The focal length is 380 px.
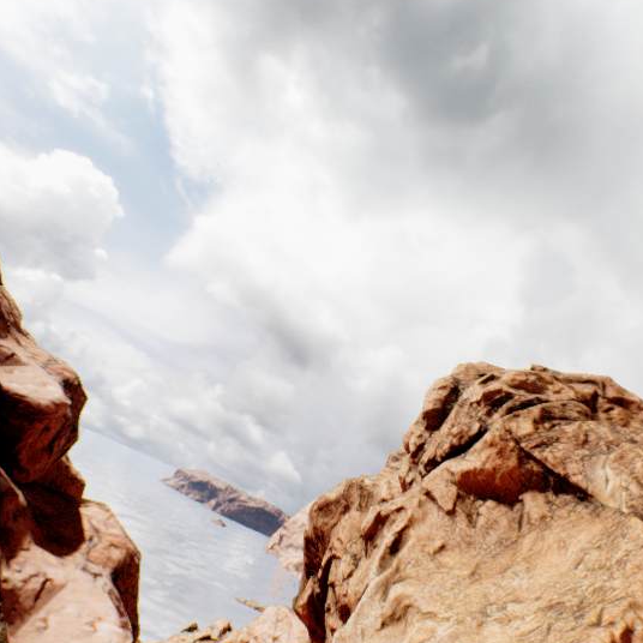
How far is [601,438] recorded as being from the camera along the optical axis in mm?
21113

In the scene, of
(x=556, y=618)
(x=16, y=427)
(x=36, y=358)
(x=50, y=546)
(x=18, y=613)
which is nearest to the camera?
(x=556, y=618)

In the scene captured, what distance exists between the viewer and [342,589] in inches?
833

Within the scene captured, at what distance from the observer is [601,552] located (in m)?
15.6

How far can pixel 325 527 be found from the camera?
122 feet

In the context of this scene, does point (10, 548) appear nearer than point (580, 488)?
No

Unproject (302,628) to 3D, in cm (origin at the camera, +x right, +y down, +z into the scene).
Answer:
(-184, 3446, 4432)

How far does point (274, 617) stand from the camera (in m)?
46.9

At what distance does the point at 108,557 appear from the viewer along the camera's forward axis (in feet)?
82.5

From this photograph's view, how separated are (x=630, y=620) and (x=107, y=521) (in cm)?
3003

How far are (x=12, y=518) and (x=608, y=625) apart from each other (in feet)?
90.6

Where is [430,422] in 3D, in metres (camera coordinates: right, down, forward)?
(7.78, 7.19, 26.87)

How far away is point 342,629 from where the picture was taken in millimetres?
16128

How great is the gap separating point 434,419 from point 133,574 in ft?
73.5

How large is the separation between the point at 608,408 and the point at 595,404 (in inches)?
33.3

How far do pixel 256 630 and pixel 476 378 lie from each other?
135ft

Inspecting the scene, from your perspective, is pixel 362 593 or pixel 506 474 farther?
pixel 506 474

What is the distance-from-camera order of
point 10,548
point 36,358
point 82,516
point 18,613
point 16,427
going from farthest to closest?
point 36,358
point 82,516
point 16,427
point 10,548
point 18,613

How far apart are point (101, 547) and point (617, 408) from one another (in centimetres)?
3625

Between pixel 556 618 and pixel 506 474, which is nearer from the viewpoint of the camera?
pixel 556 618

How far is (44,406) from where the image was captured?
26254 millimetres

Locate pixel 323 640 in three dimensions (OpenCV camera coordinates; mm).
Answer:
(251, 20136, 24869)

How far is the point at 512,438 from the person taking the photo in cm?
2157
